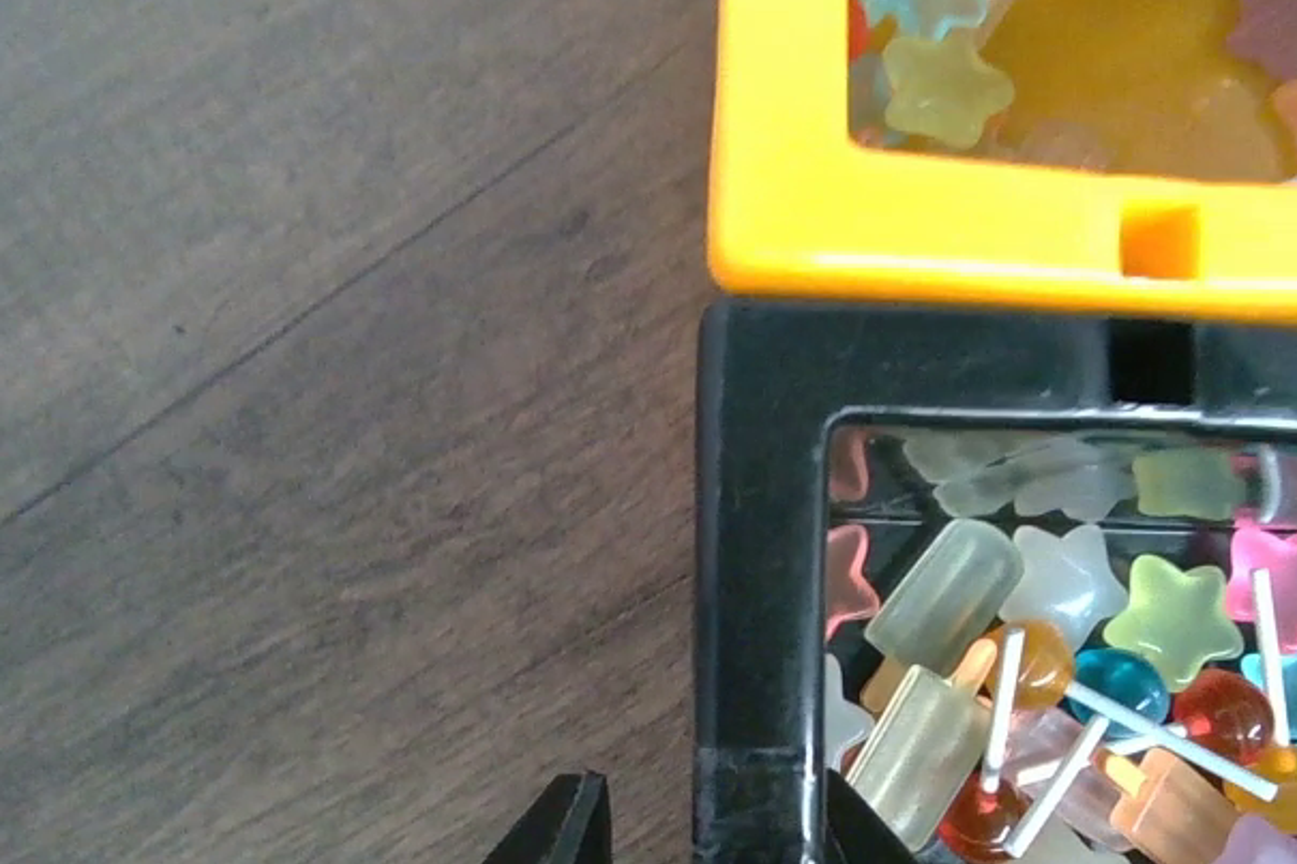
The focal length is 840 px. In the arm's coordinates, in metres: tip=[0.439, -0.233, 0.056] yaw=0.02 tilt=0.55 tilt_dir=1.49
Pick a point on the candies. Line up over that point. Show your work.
Candies: at (1115, 704)
Where the gripper would land: (700, 821)
Offset right in the image ~ 0.068 m
Offset up in the image ~ 0.009 m
Image right, in the arm's axes = (cos(yaw), sin(yaw)) = (cos(0.02), sin(0.02)) = (1.000, 0.020)
Image up, in the arm's axes = (-sin(yaw), cos(yaw)) = (-0.020, 1.000)
Move = offset right * image right + offset up * image up = 0.068 * (1.000, 0.020) + 0.009 * (-0.020, 1.000) = (0.068, 0.010) m
Target = tip + move = (0.439, -0.233) + (0.068, 0.010) = (0.507, -0.223) m
Length of the move = sqrt(0.068**2 + 0.010**2) = 0.069 m
Lined up to begin with (within 0.02 m)? 0.069 >= 0.02, so no
